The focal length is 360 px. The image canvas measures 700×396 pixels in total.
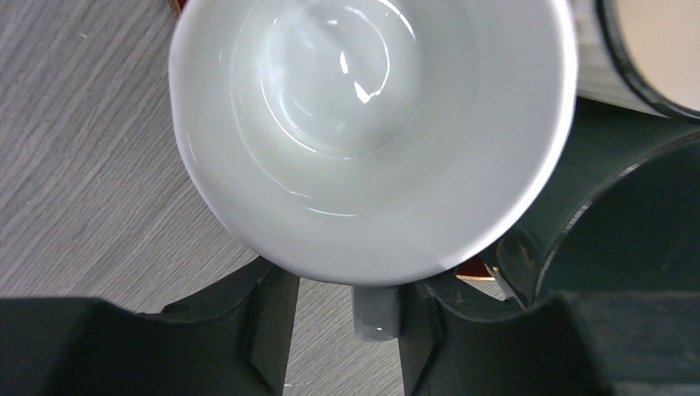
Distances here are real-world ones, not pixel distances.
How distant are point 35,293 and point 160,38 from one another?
15.1 cm

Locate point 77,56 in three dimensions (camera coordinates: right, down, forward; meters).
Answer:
(-0.111, -0.058, 0.143)

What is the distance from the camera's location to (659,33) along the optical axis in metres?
0.068

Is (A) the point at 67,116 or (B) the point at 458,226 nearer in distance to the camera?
(B) the point at 458,226

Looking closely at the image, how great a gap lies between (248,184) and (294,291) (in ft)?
0.202

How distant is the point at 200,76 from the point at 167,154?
8.9 centimetres

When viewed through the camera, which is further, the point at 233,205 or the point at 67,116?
the point at 67,116

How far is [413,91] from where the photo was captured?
0.358ft

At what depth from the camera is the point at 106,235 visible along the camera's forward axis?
177 millimetres

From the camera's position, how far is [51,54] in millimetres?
142

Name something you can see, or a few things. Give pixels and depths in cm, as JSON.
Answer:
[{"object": "white cup", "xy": [363, 124], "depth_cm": 11.3}]

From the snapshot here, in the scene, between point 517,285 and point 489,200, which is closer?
point 489,200

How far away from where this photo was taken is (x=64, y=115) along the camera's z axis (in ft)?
0.498

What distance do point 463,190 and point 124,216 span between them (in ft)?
0.531

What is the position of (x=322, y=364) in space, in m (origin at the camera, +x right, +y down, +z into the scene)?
(-0.018, 0.108, 0.234)

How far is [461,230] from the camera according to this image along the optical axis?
0.315 ft

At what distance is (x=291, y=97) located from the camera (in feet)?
0.362

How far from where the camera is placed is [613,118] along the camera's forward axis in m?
0.105
